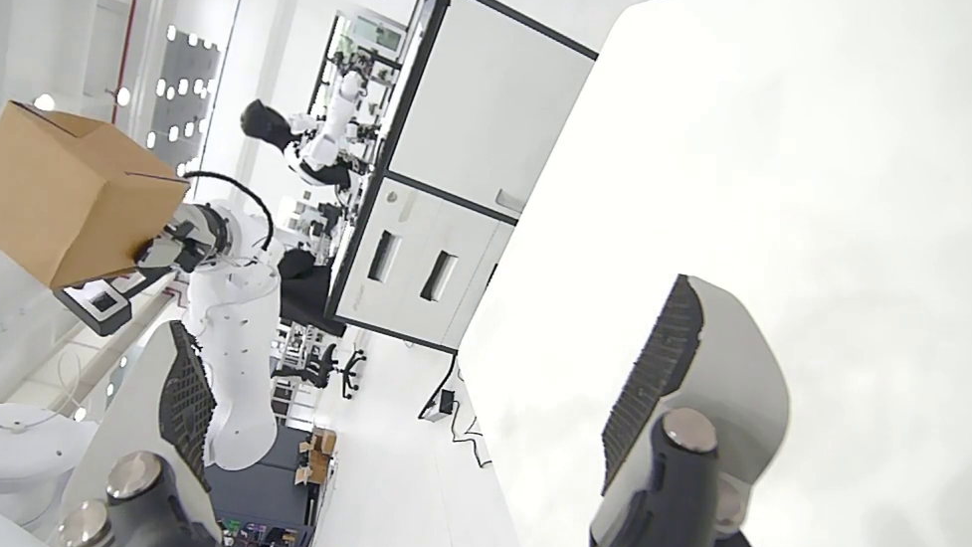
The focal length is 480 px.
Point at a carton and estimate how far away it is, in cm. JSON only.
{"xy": [69, 201], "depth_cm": 27.4}
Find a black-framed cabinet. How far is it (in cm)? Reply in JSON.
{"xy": [442, 186], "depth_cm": 102.6}
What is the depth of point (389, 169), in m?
0.997
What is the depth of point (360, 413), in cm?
428.1
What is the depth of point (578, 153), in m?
0.644
